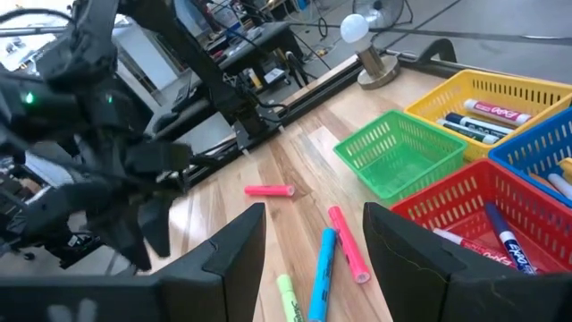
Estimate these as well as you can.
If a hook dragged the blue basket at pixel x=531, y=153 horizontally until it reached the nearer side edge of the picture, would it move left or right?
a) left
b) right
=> b
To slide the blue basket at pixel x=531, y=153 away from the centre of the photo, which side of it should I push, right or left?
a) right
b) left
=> b
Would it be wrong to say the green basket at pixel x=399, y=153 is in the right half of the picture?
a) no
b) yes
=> a
